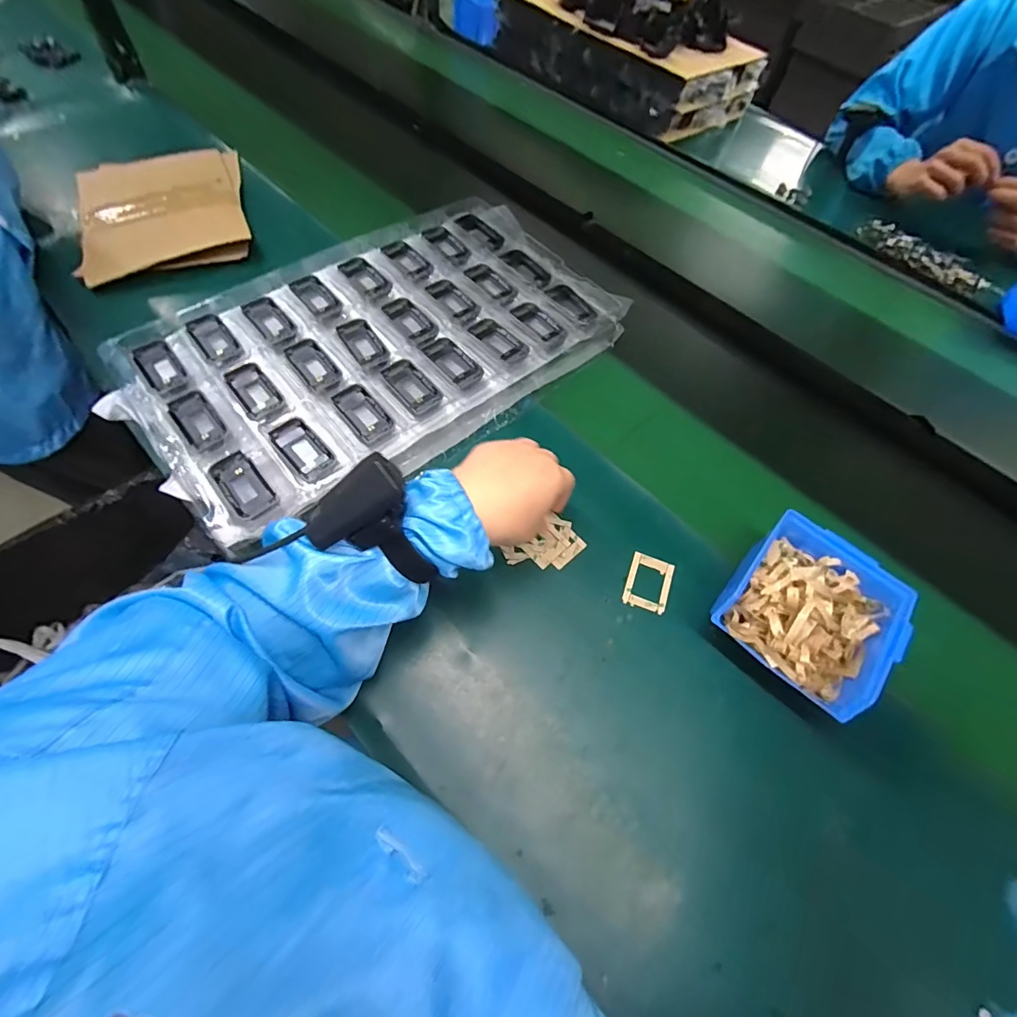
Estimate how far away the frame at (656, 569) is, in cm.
44.1
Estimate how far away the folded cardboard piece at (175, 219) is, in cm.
64.8
